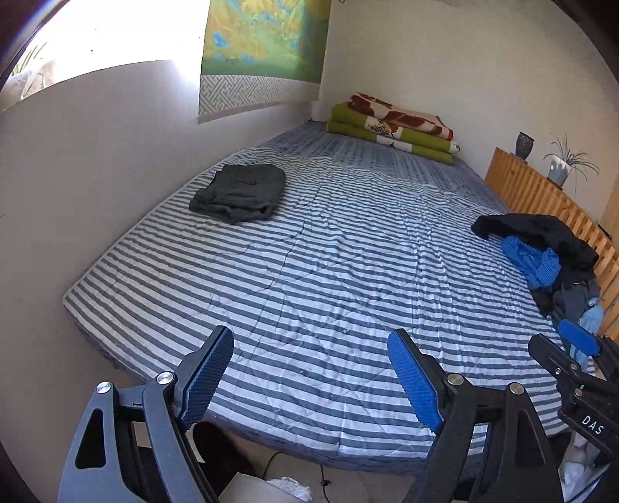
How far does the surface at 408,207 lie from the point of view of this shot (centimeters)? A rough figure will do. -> 71 centimeters
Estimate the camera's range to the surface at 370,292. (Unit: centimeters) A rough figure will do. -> 42 centimeters
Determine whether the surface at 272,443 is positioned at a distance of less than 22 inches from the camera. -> Yes
